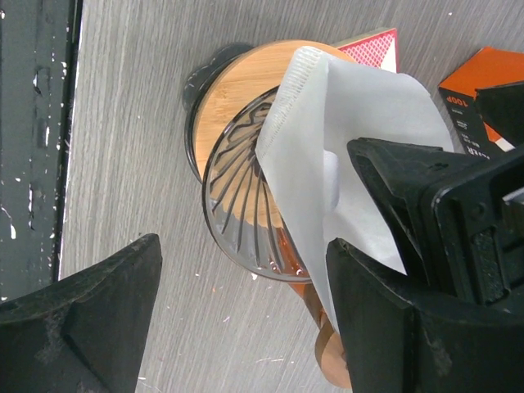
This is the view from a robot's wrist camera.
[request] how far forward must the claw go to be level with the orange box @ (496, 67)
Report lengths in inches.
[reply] 8 inches.
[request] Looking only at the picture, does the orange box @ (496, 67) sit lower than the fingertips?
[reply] No.
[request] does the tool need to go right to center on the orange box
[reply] Yes.
